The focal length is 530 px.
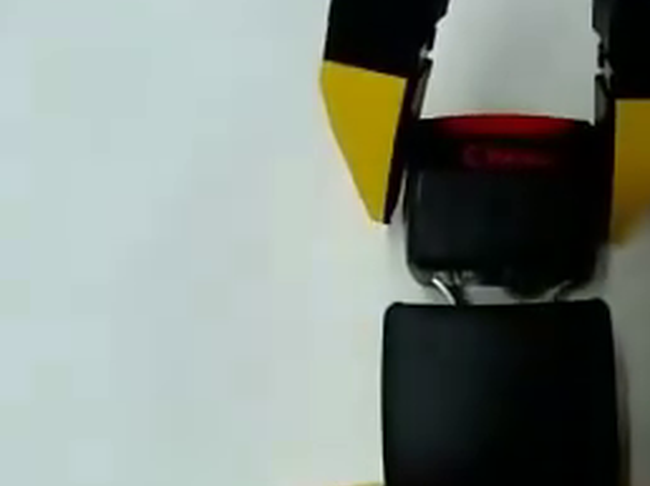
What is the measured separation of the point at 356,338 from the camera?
0.14 m

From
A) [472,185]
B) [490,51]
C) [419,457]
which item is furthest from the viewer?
[490,51]

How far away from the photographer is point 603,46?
0.337 ft

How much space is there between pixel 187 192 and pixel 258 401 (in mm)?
76

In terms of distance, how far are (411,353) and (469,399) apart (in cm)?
1.5

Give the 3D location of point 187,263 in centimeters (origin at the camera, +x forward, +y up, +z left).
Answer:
(17.2, -0.6, 4.6)

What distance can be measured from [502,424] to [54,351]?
0.16 meters

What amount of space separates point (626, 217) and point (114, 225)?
17.0 centimetres

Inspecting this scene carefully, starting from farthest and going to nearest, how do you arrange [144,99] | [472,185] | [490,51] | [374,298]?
[144,99] → [490,51] → [374,298] → [472,185]

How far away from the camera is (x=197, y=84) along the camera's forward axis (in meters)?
0.20

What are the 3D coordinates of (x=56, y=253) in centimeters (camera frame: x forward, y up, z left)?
(19.4, -0.4, 10.9)

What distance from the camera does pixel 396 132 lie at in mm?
126

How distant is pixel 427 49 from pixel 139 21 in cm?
18.1

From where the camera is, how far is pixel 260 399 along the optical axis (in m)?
0.15

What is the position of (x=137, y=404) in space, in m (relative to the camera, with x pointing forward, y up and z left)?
(0.158, -0.049, 0.062)

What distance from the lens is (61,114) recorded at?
0.753ft

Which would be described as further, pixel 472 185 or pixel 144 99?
pixel 144 99

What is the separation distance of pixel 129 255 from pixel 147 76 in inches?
3.28

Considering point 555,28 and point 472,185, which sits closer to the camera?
point 472,185

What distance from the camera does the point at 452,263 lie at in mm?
126

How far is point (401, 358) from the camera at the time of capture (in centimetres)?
11.0

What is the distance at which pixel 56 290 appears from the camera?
0.19m

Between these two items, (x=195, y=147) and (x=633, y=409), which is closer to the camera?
(x=633, y=409)
